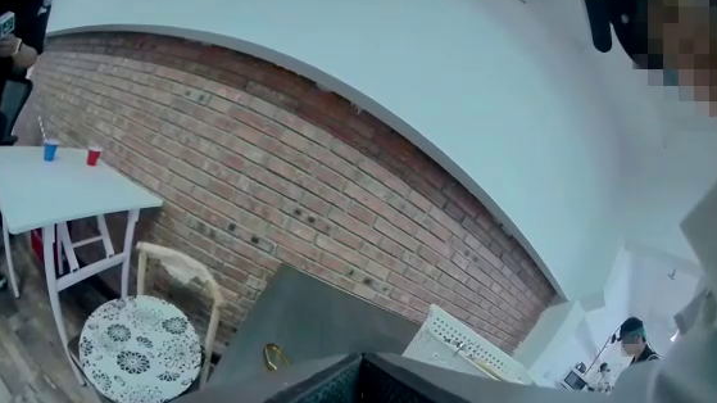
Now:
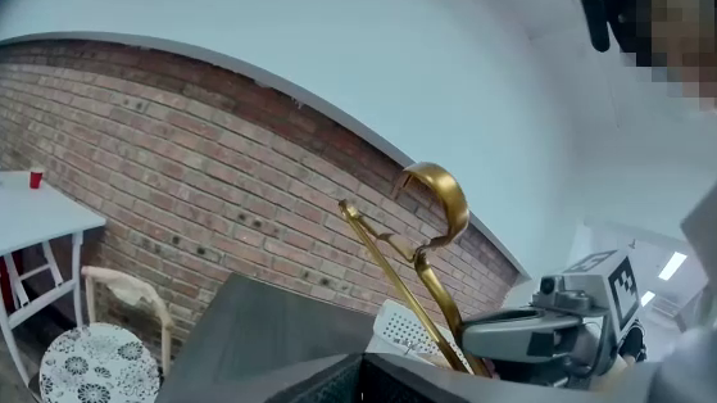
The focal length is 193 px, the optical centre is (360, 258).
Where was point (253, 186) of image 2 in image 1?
[310, 184]
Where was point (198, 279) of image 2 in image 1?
[248, 265]
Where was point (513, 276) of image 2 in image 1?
[550, 296]
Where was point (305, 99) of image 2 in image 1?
[365, 105]
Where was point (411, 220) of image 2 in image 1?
[456, 229]
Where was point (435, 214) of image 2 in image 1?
[480, 226]
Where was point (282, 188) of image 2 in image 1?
[338, 188]
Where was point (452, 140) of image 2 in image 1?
[502, 154]
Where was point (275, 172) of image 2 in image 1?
[332, 173]
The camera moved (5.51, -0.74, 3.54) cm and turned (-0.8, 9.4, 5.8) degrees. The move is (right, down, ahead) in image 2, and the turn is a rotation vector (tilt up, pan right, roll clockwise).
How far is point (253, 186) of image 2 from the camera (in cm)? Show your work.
Same point in image 1: (310, 184)
Lens distortion: too large to triangulate
Depth ≈ 62.2 cm
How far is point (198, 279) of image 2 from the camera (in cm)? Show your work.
Same point in image 1: (248, 265)
Lens distortion: too large to triangulate
Depth ≈ 62.8 cm
